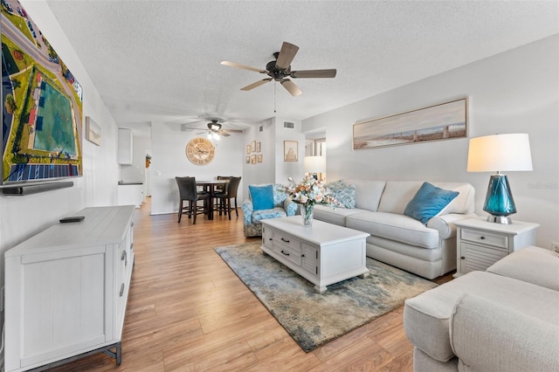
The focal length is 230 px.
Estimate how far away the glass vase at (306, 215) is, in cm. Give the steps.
Edge pixels: (306, 204), (308, 226)
Actual size: about 25.2 cm
Size in pixels = sqrt((308 - 306)^2 + (226 - 204)^2) = 22 px
Depth = focal length * actual size / size in pixels = 230 * 25.2 / 22 = 263.5 cm
